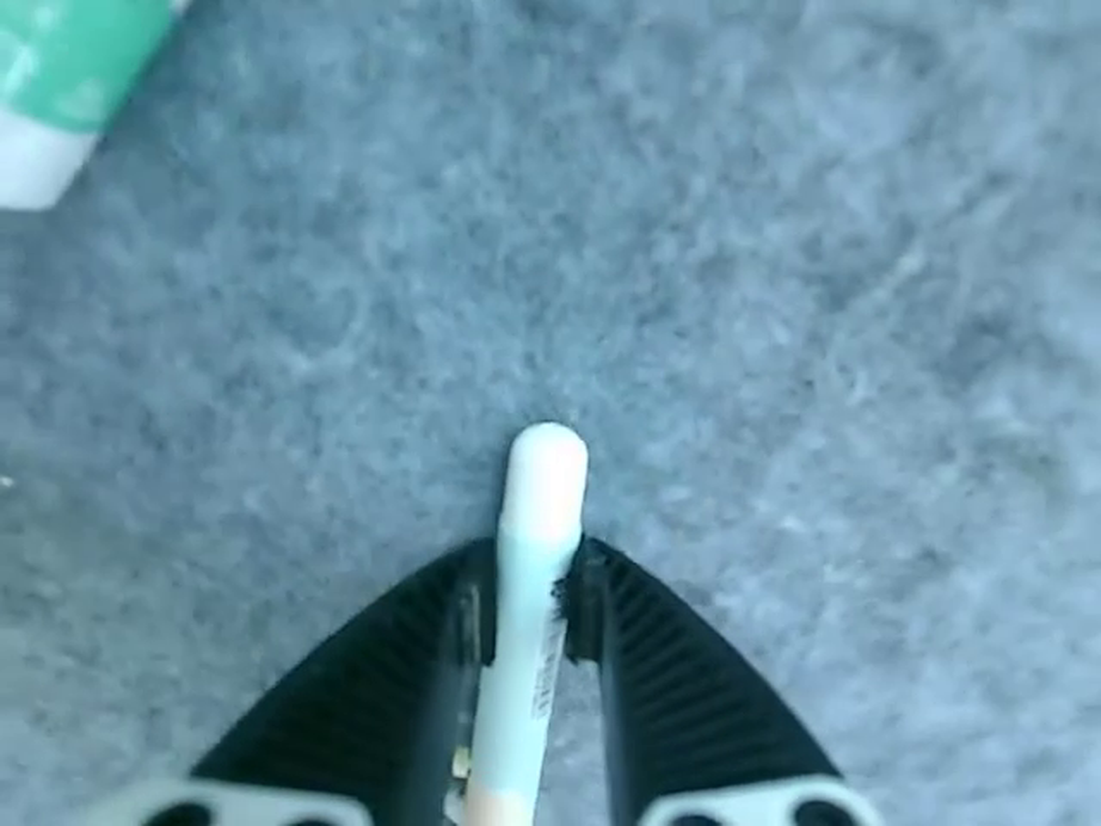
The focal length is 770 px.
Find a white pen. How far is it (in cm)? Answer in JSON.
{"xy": [546, 474], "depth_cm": 11.2}
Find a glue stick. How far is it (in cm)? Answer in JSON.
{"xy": [67, 76], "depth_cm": 8.4}
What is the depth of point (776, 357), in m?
0.109
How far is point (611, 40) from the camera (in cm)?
9.3
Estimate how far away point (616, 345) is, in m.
0.109
